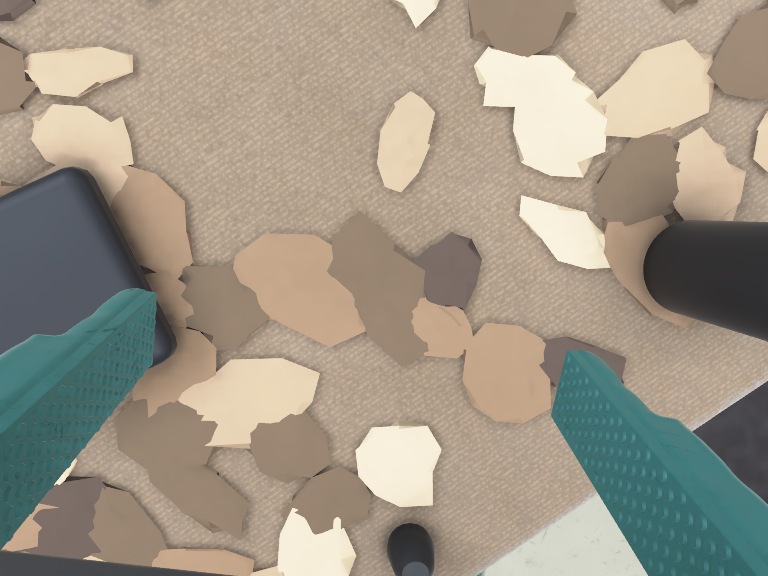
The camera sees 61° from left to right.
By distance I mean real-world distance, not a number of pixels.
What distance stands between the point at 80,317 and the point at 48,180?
7.5 centimetres

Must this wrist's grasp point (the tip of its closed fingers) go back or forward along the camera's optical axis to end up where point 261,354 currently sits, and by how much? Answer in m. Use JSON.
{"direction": "forward", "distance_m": 0.187}

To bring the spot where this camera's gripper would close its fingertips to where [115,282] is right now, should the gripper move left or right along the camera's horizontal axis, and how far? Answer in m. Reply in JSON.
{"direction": "left", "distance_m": 0.139}

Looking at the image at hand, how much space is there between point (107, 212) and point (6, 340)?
0.088 m

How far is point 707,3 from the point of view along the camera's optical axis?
38.6cm

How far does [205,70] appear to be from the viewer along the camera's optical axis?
0.372m

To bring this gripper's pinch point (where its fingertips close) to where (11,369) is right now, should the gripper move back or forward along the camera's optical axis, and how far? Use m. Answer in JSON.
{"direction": "back", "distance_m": 0.072}

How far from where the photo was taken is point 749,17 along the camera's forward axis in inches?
15.17

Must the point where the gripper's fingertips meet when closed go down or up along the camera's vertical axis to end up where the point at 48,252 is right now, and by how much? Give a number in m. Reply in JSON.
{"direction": "up", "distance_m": 0.041}

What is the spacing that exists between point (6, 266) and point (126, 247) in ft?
0.202

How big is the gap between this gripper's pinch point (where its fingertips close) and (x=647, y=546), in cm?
9.8

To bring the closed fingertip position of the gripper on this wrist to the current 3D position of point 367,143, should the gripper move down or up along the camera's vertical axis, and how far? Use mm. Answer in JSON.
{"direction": "up", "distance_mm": 106}

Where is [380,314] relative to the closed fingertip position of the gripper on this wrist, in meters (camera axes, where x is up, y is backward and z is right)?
(0.006, -0.185, 0.005)

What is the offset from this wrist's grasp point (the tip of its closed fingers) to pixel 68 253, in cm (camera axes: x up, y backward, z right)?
(4.0, -14.5, -16.3)

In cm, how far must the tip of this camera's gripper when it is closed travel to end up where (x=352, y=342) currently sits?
19.0

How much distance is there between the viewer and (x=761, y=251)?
11.56 inches

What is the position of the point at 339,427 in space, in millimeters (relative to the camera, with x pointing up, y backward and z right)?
(-86, -402, -27)

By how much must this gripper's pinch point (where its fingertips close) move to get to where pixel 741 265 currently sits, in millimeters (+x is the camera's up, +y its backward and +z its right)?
(32, -96, 173)

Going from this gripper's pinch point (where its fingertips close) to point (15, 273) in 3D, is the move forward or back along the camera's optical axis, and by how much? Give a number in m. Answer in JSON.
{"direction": "forward", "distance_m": 0.145}

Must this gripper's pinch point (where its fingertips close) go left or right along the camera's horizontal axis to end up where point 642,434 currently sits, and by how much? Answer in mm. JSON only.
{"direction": "right", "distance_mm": 68}
